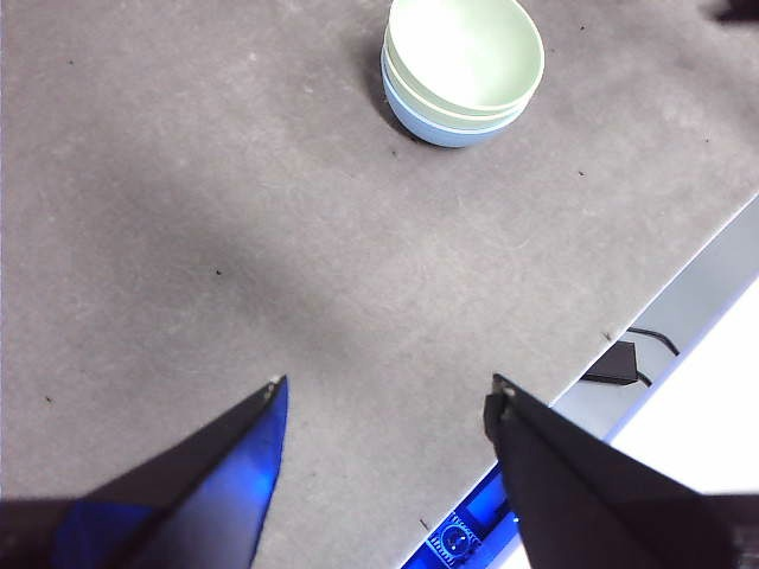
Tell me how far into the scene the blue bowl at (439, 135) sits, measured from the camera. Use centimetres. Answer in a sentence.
The camera is separated from the blue bowl at (439, 135) by 47.9 cm.
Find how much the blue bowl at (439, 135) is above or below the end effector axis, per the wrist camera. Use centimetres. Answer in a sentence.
The up/down move of the end effector in its own frame that lines it up with the blue bowl at (439, 135) is 2.9 cm up.
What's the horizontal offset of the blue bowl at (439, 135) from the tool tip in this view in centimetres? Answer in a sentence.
The TCP must translate sideways to align with the blue bowl at (439, 135), by 4.5 cm to the right.
